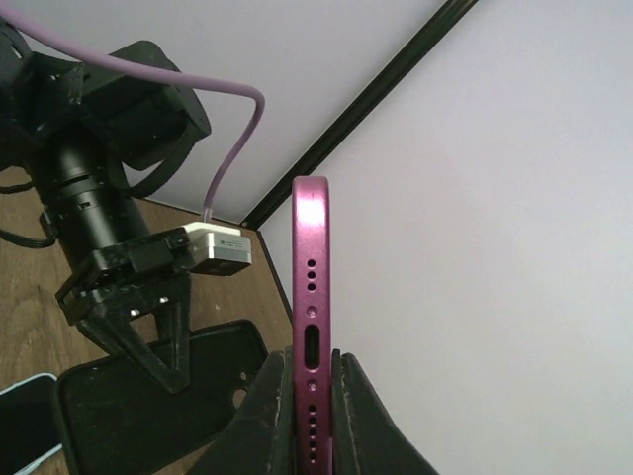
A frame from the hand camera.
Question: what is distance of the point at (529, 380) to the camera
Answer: The camera is 19.9 inches from the point at (529, 380).

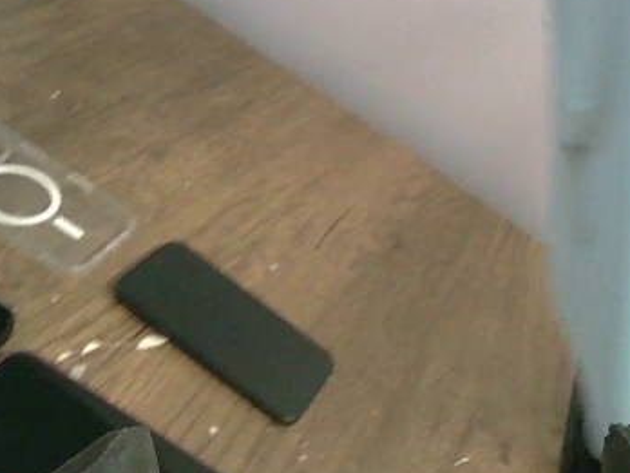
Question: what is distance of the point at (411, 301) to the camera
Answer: The camera is 23.4 inches from the point at (411, 301).

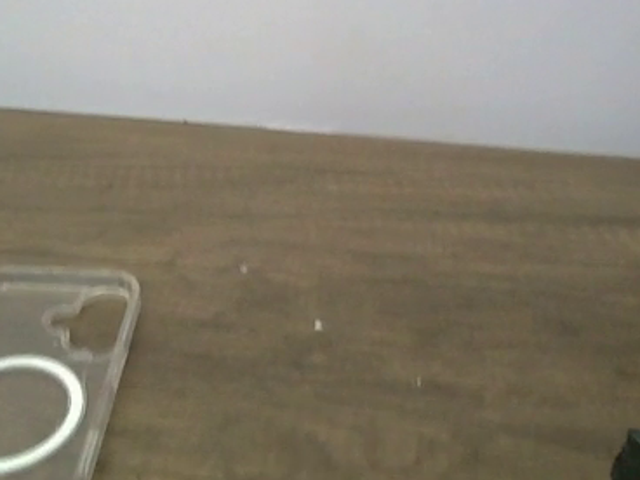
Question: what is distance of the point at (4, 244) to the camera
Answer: The camera is 13.2 inches from the point at (4, 244).

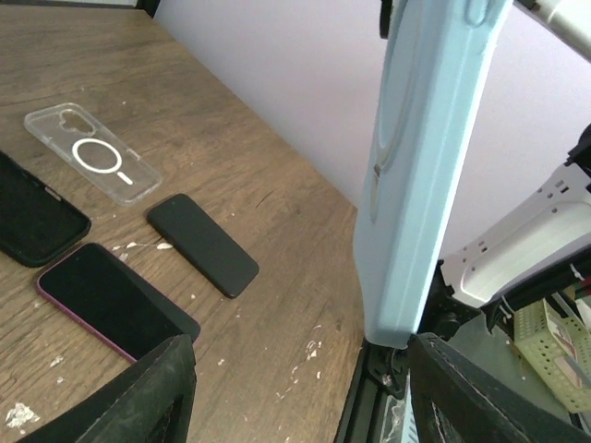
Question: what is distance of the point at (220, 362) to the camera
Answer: The camera is 14.9 inches from the point at (220, 362).

